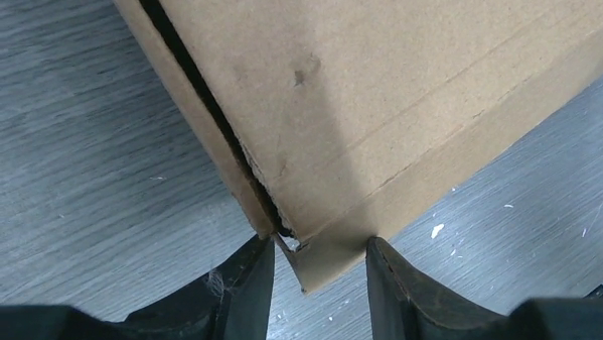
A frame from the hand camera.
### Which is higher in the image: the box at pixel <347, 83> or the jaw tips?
the box at pixel <347, 83>

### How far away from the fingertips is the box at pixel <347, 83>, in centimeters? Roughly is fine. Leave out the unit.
7

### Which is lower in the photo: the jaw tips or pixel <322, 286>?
pixel <322, 286>

